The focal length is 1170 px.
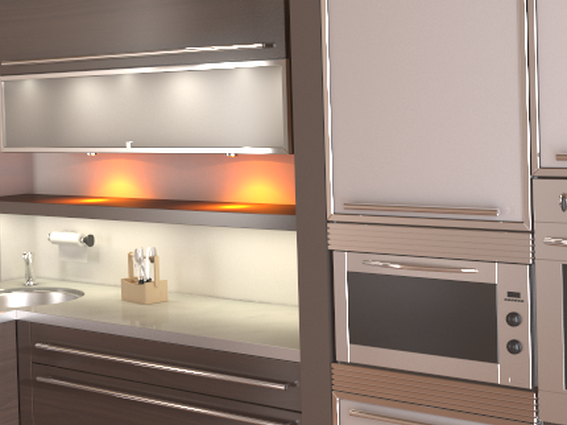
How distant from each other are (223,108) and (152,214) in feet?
1.63

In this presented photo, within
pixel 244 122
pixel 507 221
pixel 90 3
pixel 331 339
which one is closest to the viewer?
pixel 507 221

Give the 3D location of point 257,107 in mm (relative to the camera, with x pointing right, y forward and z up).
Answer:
(-82, 3707, 334)

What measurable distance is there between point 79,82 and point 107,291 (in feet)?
2.74

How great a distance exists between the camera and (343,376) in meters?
3.25

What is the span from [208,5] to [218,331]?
105cm

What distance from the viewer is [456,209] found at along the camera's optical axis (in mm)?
2959

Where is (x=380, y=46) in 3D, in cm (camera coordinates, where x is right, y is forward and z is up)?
(25, 308, 44)

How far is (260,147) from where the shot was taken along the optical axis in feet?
12.2

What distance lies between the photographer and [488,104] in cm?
291

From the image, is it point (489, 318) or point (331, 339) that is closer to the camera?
point (489, 318)

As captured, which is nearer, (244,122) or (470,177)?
(470,177)

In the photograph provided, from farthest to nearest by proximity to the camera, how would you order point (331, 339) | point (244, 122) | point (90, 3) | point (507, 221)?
1. point (90, 3)
2. point (244, 122)
3. point (331, 339)
4. point (507, 221)

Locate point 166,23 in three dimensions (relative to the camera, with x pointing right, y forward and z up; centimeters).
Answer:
(-39, 390, 64)

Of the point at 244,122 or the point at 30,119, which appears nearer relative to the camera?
the point at 244,122

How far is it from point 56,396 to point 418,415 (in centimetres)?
146

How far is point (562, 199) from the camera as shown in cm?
279

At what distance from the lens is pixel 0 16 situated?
4.41m

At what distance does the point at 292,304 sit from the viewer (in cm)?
409

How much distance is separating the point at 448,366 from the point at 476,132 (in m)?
0.60

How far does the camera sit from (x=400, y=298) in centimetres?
311

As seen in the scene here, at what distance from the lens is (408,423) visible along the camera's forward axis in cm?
310

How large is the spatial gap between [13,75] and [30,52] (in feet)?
0.45
